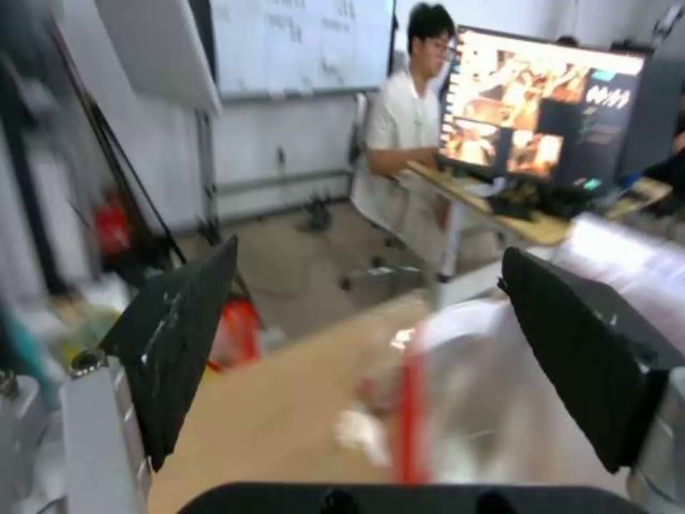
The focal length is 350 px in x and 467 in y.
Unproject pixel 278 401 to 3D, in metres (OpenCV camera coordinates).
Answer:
(-0.109, 0.189, 0.603)

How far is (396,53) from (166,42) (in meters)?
2.38

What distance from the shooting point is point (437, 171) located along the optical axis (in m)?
1.60

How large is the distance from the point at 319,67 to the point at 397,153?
1349mm

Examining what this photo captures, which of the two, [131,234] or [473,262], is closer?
[473,262]

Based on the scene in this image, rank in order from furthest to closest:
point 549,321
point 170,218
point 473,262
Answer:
1. point 170,218
2. point 473,262
3. point 549,321

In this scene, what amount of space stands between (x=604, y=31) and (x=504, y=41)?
3423 millimetres

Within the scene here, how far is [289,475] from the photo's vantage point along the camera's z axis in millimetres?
506

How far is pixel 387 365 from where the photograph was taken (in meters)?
0.67

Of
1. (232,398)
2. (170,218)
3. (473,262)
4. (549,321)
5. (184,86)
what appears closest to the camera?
(549,321)

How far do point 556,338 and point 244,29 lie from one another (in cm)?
275.6

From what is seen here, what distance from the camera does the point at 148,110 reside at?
2455 mm

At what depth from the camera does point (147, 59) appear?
1407mm

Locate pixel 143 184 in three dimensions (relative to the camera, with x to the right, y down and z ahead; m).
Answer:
(-1.490, -0.406, 2.613)

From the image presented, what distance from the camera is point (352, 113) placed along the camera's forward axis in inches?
132.10

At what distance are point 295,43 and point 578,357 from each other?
2922mm

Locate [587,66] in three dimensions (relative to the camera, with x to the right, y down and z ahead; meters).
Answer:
(0.835, -0.483, 1.170)

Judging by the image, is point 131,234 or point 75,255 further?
point 131,234

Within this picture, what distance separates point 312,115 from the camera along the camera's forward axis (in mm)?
3140

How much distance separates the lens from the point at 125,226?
238.4 centimetres

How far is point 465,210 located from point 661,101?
82.3 centimetres

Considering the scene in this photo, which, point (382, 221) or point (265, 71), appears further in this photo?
point (265, 71)

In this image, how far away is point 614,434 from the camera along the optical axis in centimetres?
8.2
